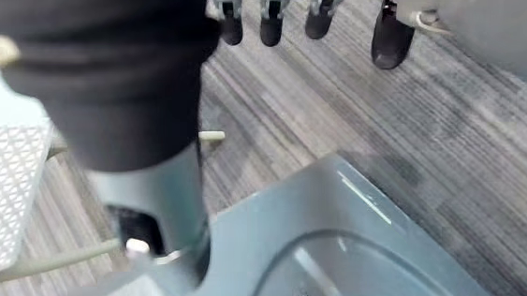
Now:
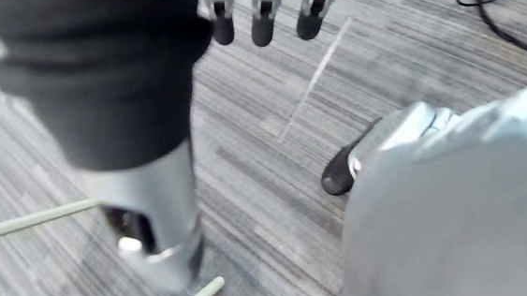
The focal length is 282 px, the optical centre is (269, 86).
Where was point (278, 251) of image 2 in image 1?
[279, 117]
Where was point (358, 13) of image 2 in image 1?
out of view
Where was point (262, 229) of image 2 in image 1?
[269, 96]
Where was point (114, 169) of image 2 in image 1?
on the gripper
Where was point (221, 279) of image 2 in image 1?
[222, 133]
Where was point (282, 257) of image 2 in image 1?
[281, 122]
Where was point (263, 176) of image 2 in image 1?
[281, 48]
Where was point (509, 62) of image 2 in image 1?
out of view
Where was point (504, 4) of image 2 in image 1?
out of view
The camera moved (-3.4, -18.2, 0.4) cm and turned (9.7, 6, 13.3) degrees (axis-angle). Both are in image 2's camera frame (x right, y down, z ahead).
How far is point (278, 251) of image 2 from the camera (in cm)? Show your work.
Same point in image 1: (279, 117)
Lens distortion: small
Without the rotation = (279, 117) rotated by (-9.7, -6, -13.3) degrees = (262, 167)
Shift in y = 167 - 251 = -84 px
Pixels from centre = 167 - 86 = 81 px
Depth = (focal length · move down - pixels from centre · move ahead) / shift = (282 · (-18.2) - 81 · 0.4) / (-84) = (-5132.4 - 32.4) / (-84) = -5164.8 / (-84) = 61.5 cm
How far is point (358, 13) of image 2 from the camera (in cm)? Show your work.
Same point in image 1: out of view, so can't triangulate
Depth by eye ≈ 63.1 cm
